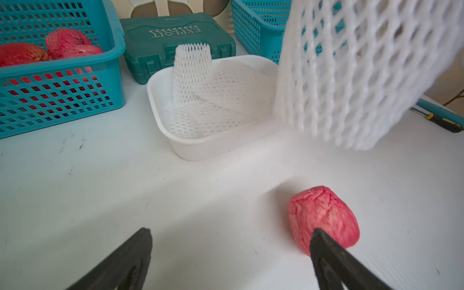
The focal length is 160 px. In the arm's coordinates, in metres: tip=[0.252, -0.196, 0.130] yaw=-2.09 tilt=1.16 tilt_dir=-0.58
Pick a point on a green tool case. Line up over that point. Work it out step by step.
Green tool case: at (153, 37)
Going straight down, the gripper lands at: (218, 261)
Gap right in the picture ≈ -0.164 m
Gap up in the picture ≈ 0.374 m
Picture right, in the arm's axes = (cos(yaw), sin(yaw)) = (cos(-2.09), sin(-2.09)) = (-0.496, -0.868)
Picture up, in the arm's axes = (-sin(yaw), cos(yaw)) = (0.868, -0.496)
Move = gap right · picture right + gap up · picture up = -0.164 · (-0.496, -0.868) + 0.374 · (0.868, -0.496) = (0.406, -0.043) m
Target = tip + move = (0.252, -0.196) + (0.406, -0.043) = (0.658, -0.239) m
Length of the move = √(0.406² + (-0.043)²) = 0.408 m
Lined up already (within 0.02 m)? 0.408 ≥ 0.02, so no
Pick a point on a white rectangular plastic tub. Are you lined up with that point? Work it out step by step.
White rectangular plastic tub: at (192, 149)
Going straight down, the gripper lands at: (218, 261)
Gap right in the picture ≈ -0.044 m
Gap up in the picture ≈ 0.117 m
Picture right, in the arm's axes = (cos(yaw), sin(yaw)) = (cos(-2.09), sin(-2.09)) = (-0.496, -0.868)
Picture up, in the arm's axes = (-sin(yaw), cos(yaw)) = (0.868, -0.496)
Move = gap right · picture right + gap up · picture up = -0.044 · (-0.496, -0.868) + 0.117 · (0.868, -0.496) = (0.123, -0.020) m
Target = tip + move = (0.252, -0.196) + (0.123, -0.020) = (0.375, -0.216) m
Length of the move = √(0.123² + (-0.020)²) = 0.125 m
Lined up (within 0.02 m)? 0.125 ≥ 0.02, so no
